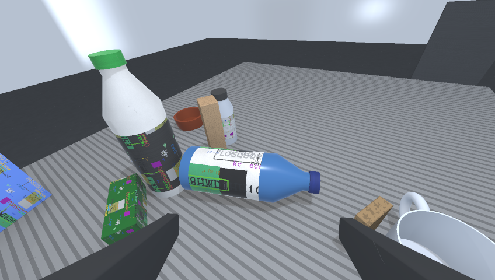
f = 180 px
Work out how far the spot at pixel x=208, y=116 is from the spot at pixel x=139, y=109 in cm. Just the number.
10.2
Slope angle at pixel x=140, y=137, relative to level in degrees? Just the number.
90
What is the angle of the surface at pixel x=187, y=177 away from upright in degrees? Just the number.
24
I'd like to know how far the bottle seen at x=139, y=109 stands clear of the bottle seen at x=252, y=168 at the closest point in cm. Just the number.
1.2
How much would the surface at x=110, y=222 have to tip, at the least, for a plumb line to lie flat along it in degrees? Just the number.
90
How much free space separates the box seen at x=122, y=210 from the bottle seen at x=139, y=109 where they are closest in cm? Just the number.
0.8
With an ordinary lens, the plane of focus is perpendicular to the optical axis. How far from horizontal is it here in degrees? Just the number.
52
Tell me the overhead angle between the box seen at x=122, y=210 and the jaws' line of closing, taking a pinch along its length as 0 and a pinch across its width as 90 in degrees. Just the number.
62
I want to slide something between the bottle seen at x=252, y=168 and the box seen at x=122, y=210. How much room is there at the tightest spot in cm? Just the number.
6.0
